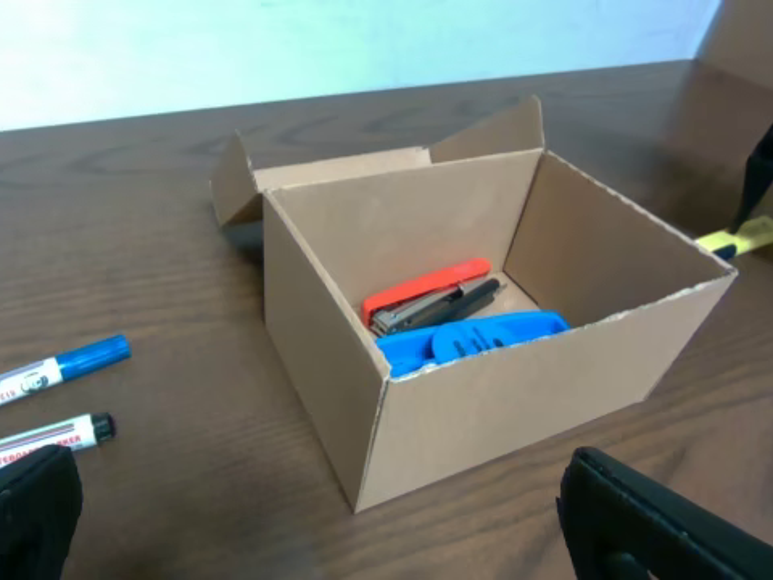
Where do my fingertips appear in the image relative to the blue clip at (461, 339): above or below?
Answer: In the image, the fingertips are below the blue clip at (461, 339).
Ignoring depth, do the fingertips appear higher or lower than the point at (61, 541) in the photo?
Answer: The fingertips are higher in the photo.
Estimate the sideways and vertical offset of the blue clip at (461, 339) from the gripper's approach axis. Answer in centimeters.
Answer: Move the gripper 8.2 cm to the right and 8.1 cm down.
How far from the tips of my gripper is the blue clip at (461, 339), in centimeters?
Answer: My estimate: 21.5 cm.
